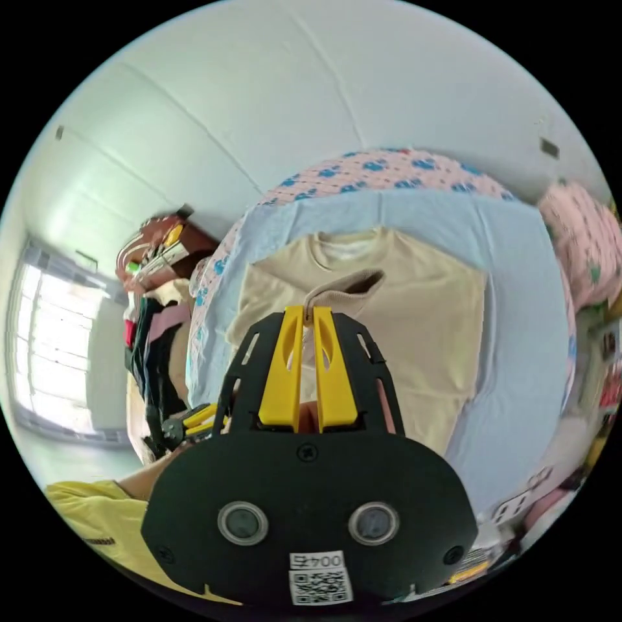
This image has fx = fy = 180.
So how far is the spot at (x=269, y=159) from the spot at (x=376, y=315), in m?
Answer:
0.796 m
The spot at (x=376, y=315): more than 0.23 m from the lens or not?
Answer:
yep
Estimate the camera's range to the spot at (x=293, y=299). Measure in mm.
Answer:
430 mm
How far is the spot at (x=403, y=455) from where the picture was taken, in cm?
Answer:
4.1 cm
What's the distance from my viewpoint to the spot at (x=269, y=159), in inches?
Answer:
24.0 in
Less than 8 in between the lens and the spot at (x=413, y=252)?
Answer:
nope
